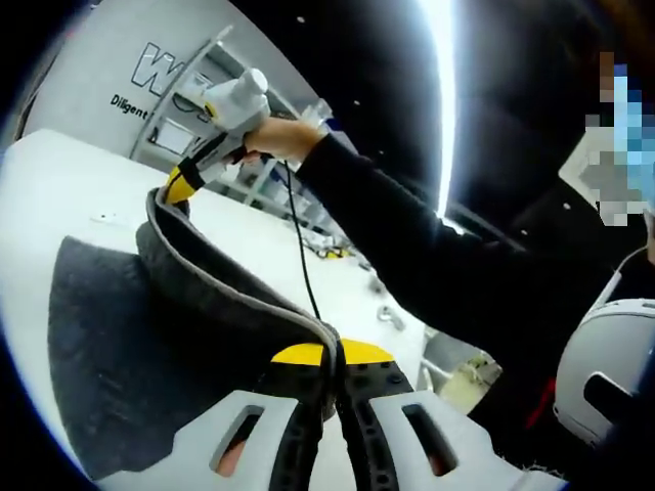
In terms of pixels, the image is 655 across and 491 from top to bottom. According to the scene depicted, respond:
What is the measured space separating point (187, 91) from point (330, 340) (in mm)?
2325

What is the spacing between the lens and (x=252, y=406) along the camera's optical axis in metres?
0.052

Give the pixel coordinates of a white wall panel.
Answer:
(113,72)

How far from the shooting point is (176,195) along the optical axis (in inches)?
8.73

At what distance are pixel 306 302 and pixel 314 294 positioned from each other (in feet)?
0.285

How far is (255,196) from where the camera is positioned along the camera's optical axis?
8.578 ft

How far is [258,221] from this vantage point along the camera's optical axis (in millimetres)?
1031

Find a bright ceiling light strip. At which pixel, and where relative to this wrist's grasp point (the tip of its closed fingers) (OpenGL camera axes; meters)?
(443, 92), offset (1.060, 1.488, -1.349)

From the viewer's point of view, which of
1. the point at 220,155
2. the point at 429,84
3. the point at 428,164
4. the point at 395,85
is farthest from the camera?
the point at 428,164

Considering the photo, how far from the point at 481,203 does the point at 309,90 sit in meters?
3.581

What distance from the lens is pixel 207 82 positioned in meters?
1.388

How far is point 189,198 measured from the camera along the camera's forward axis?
668mm

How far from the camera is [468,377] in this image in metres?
2.764

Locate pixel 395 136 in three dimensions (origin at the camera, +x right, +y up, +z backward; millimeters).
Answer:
(1100, 1862, -3296)

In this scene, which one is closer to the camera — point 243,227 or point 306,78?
point 243,227

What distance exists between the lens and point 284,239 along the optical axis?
1.007 m

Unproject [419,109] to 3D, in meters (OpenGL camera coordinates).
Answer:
(1.178, 1.817, -2.346)

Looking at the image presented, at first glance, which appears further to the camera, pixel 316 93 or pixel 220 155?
pixel 316 93

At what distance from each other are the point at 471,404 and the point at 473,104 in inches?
147.39
